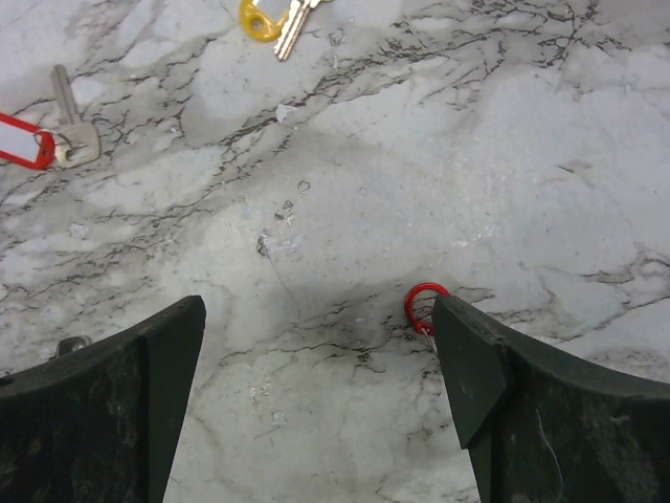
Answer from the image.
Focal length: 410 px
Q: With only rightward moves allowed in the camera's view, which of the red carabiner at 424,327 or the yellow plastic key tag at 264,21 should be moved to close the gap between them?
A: the yellow plastic key tag
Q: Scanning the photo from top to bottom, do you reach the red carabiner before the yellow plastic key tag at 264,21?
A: no
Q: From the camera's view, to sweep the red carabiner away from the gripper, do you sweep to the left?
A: no
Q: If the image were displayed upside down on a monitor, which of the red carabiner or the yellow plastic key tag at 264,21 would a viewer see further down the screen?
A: the yellow plastic key tag
